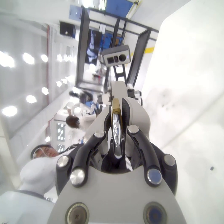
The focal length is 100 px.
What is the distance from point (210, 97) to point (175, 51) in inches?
7.83

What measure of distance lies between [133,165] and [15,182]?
501.5cm

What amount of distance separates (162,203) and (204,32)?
33.8 cm

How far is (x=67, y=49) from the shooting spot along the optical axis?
4.396m

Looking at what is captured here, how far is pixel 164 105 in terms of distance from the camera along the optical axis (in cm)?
32.3

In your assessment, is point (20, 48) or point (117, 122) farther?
point (20, 48)

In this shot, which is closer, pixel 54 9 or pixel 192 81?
pixel 192 81

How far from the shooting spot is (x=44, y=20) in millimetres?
2724

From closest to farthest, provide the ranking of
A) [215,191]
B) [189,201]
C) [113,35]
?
[215,191] < [189,201] < [113,35]

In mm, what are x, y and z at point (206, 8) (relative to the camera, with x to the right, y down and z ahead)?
(228, -249, 192)

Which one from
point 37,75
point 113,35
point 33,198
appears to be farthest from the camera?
point 37,75

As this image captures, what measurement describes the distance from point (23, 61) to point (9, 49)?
533 millimetres

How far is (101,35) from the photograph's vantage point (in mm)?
2874

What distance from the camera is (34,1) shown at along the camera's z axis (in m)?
2.375

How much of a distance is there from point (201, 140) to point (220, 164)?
0.172 ft

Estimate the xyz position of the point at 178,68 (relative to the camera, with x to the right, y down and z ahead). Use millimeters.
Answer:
(195, -128, 279)

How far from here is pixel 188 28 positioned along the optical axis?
0.250 metres

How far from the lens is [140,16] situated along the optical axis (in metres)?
2.585

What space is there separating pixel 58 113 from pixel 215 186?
5783 millimetres

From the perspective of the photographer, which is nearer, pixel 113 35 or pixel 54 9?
pixel 113 35

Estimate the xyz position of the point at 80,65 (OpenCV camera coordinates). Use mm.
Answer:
(-326, -469, 1020)

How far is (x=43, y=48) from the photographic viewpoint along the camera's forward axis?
145.51 inches

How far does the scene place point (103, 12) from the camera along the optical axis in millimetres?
1017
